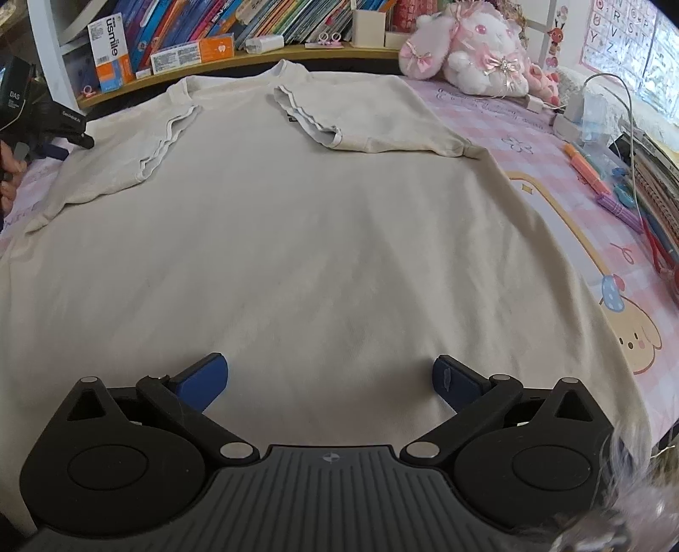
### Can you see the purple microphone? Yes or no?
No

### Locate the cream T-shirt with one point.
x=297, y=234

